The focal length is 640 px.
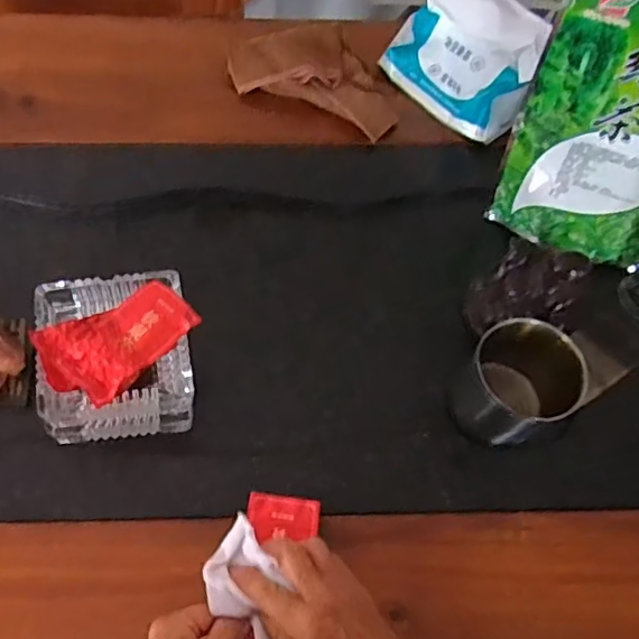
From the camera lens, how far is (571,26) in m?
0.576

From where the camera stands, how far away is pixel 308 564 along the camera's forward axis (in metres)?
0.442

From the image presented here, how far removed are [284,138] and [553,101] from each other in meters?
0.259

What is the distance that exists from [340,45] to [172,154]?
0.221m

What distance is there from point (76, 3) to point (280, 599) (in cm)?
135.6

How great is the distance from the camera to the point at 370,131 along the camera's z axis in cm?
70.4

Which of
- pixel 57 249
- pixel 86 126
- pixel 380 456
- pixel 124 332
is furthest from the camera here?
pixel 86 126

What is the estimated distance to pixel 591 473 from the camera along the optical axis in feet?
1.891

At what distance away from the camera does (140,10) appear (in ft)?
4.337

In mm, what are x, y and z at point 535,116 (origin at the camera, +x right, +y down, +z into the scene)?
(196, -186, 638)

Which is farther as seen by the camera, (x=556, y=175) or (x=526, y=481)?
(x=556, y=175)

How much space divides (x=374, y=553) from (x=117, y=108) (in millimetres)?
535

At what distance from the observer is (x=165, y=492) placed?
52.0 centimetres

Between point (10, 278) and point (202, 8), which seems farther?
point (202, 8)

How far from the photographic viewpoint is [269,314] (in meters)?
0.588

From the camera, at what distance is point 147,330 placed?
50.3 cm

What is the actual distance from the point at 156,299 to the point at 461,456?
0.976 feet

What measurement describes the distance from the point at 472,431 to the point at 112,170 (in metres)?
0.449

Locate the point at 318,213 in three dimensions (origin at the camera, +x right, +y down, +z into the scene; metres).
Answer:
(-0.003, -0.103, 0.645)

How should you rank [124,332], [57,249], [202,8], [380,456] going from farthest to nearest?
[202,8]
[57,249]
[380,456]
[124,332]

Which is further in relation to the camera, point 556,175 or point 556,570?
point 556,175

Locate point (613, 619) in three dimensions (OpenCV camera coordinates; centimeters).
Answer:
(23.2, 23.9, 52.0)

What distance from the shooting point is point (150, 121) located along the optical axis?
2.309 feet
